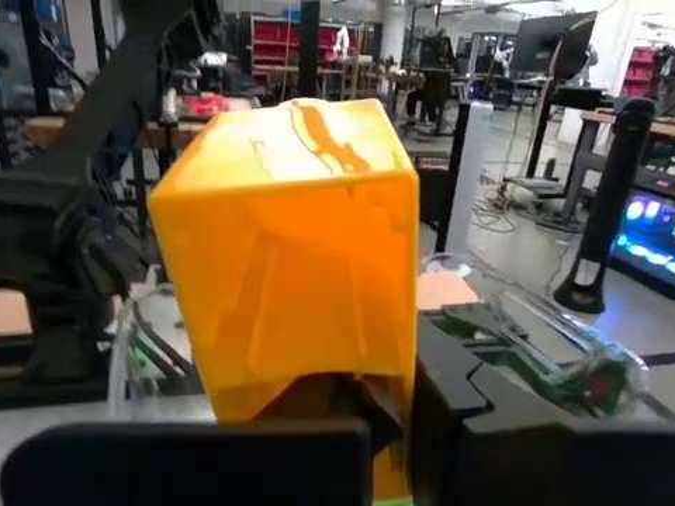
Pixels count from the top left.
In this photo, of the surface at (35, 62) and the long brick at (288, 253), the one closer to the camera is the long brick at (288, 253).
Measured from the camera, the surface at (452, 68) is 416 cm away.
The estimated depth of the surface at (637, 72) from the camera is 381 cm.
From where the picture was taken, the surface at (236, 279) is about 7 cm away.
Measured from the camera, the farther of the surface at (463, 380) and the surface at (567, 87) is the surface at (567, 87).
